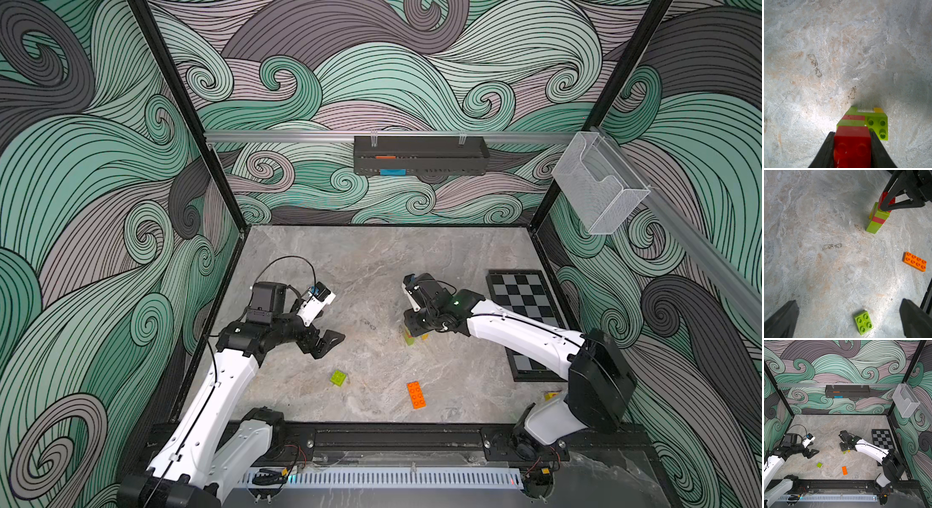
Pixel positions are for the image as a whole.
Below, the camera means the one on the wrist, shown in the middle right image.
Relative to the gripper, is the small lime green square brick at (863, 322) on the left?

nope

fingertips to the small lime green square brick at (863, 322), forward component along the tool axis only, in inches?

Still 3.2 in.

